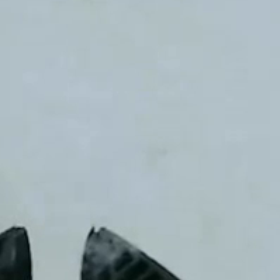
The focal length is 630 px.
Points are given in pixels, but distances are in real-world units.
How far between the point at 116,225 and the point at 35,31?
0.06 meters

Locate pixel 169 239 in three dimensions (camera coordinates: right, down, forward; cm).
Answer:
(0.9, 2.9, 18.5)

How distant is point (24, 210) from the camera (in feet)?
0.56

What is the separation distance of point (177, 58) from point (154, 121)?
0.073 ft

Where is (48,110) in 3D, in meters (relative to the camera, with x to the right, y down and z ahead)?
(-0.026, -0.009, 0.180)

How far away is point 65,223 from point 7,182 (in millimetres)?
20

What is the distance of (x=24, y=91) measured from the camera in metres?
0.18

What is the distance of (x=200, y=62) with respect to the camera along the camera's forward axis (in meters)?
0.20

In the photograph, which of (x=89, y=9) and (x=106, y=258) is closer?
(x=106, y=258)

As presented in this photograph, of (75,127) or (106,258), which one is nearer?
(106,258)

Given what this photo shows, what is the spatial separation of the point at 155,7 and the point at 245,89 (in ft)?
0.12

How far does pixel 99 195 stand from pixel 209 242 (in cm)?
3.7

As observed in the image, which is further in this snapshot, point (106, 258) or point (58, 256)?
point (58, 256)

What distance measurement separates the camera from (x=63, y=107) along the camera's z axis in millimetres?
182

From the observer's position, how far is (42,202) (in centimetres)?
17.4

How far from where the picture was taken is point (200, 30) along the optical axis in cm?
20.4

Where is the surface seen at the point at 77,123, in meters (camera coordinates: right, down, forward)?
(-0.018, -0.005, 0.183)

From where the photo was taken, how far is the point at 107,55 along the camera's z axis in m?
0.19

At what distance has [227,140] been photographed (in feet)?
0.65

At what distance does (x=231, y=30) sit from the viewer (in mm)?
208
